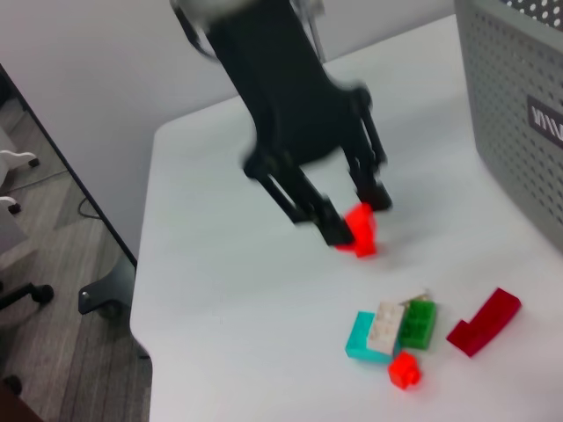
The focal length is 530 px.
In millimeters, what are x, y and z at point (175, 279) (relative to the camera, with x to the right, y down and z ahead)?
(-98, 57, 471)

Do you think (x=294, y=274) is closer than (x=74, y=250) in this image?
Yes

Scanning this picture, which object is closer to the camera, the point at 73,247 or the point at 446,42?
the point at 446,42

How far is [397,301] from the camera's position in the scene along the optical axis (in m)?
0.362

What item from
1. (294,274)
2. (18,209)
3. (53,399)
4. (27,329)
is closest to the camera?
(294,274)

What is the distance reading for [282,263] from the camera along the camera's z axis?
438 millimetres

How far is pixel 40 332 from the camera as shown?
1797mm

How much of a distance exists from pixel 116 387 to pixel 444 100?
1.292 metres

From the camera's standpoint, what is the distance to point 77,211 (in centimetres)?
233.8

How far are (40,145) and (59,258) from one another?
129.2 cm

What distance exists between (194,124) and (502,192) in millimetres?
416

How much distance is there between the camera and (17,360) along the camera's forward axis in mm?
1735

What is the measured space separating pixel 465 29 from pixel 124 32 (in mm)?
444

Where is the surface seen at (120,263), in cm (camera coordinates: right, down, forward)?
(-53.7, 15.8, 172.4)

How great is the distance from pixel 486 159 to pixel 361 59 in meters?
0.307

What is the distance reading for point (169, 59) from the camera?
68.9cm

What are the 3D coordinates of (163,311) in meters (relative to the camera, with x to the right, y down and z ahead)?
(-0.103, 0.081, 0.444)

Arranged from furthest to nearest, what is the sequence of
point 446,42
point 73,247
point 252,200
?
point 73,247 → point 446,42 → point 252,200

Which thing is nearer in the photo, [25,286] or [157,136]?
[157,136]

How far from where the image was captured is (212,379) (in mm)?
372

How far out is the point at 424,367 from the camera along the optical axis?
32.5 centimetres

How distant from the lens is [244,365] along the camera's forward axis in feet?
1.221

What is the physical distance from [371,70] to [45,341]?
153.4 cm
